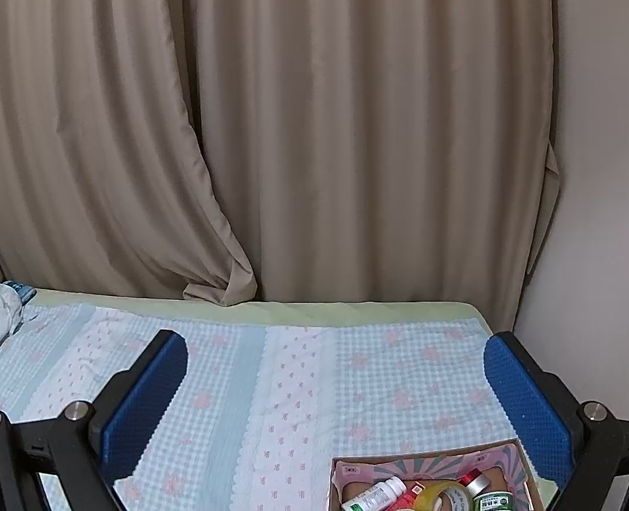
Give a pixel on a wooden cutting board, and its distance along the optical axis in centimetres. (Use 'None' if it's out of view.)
None
Give a pixel on a white bottle, and its distance along the optical axis in centimetres. (Use 'None' if it's out of view.)
<372, 498>, 45 centimeters
So how far away from us is point <280, 258> in this picture?
99 centimeters
distance from camera to the bed located at <230, 394>? (Use 'None' if it's out of view.)
71 centimeters
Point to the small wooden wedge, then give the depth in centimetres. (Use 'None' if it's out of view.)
None
Would you say the cardboard box lies more than 79 centimeters from where the camera is? (Use 'None' if it's out of view.)
No
